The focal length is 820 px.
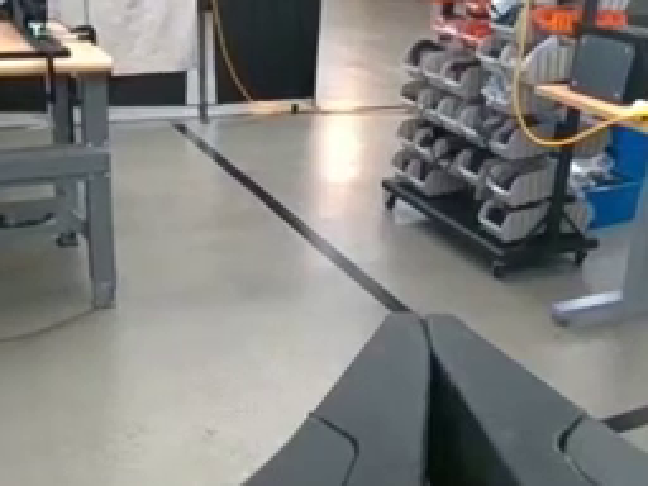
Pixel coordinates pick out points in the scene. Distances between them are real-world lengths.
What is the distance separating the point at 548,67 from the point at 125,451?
1896mm

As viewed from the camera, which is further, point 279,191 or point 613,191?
point 279,191

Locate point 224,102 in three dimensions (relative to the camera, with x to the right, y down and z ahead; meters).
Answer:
(-0.639, -0.909, 5.289)

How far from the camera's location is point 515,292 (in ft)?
10.26

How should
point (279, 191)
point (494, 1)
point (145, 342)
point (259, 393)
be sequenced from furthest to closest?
point (279, 191) → point (494, 1) → point (145, 342) → point (259, 393)

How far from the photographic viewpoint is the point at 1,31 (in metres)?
2.75

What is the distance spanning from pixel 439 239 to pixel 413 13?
2664mm

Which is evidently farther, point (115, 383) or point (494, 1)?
point (494, 1)

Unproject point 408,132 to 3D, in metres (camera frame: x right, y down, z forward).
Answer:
(0.390, -0.505, 3.724)

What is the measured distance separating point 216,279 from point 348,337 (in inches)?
24.57

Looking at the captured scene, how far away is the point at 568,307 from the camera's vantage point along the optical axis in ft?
9.56

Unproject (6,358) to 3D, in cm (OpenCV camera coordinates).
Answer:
(-95.1, 34.4, 249.9)

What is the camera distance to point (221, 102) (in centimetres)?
528.9

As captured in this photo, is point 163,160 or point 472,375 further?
point 163,160

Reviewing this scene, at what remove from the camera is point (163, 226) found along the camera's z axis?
3541 mm

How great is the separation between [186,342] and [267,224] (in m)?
1.07

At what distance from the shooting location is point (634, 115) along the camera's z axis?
8.028 feet

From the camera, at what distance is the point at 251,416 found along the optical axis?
90.21 inches

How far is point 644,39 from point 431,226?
138.9 centimetres

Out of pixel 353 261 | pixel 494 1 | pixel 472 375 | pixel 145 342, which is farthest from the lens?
pixel 353 261

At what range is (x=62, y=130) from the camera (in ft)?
9.28

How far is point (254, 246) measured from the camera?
11.137 ft

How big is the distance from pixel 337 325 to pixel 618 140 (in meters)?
1.69
